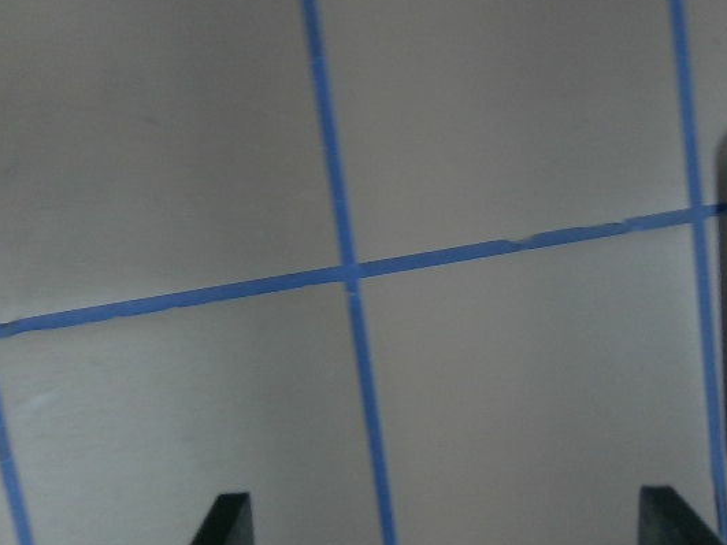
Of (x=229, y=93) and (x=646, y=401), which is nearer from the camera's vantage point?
(x=229, y=93)

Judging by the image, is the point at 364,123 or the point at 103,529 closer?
the point at 364,123

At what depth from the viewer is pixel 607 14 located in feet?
1.337

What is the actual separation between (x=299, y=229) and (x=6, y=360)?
206 millimetres

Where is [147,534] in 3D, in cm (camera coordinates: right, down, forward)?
(-14.7, 17.9, 43.8)

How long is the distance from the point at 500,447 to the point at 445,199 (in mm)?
178

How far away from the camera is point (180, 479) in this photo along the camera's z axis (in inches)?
17.09

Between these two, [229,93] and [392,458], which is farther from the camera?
[392,458]

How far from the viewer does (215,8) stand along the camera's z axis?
0.396 metres

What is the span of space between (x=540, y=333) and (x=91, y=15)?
351 mm

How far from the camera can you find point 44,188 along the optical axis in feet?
1.330

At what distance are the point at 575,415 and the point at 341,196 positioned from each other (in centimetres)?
22.5

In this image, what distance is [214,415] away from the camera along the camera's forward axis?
1.409 feet

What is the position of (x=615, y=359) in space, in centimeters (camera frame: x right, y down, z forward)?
(17.7, 6.1, 43.9)

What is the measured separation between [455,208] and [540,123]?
0.079m

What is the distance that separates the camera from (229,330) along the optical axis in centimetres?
42.3

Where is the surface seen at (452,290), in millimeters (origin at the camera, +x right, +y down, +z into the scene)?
(60, 12, 427)

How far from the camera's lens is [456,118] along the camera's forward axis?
0.412m

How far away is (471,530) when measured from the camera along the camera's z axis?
44.9cm

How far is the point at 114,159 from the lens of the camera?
0.405 meters

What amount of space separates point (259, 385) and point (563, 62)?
0.960ft
